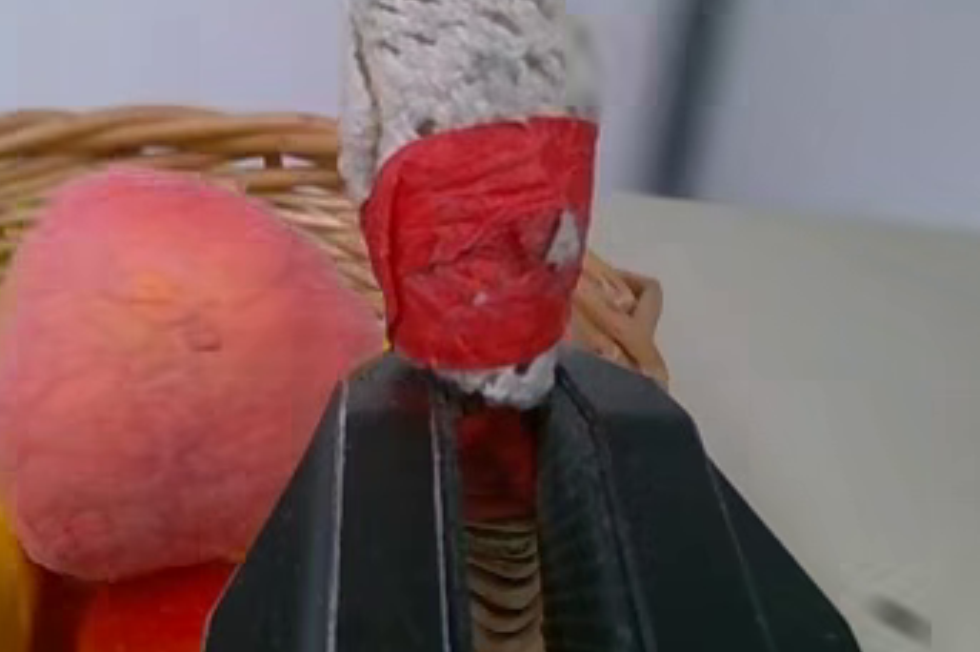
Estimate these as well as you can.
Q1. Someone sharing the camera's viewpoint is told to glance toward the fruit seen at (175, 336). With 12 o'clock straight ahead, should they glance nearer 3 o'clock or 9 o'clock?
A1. 9 o'clock

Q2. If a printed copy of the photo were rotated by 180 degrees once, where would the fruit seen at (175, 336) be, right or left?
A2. right

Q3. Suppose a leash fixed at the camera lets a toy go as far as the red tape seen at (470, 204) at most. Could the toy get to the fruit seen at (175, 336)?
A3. no

